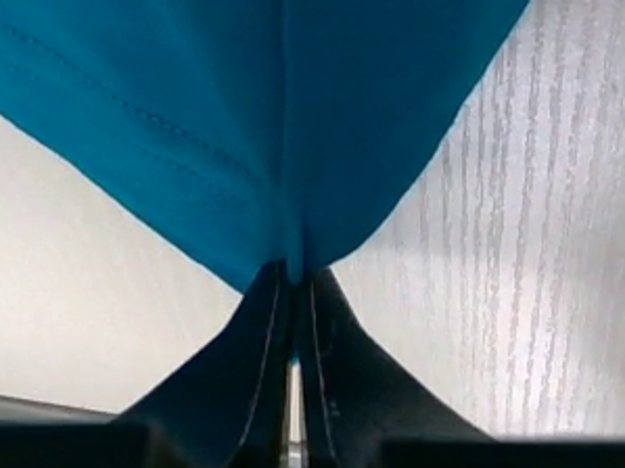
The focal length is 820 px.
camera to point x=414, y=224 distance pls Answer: approximately 160 mm
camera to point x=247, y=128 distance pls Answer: approximately 133 mm
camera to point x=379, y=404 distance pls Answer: approximately 85 mm
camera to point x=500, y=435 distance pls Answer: approximately 216 mm
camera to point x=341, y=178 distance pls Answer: approximately 137 mm
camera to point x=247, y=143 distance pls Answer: approximately 136 mm
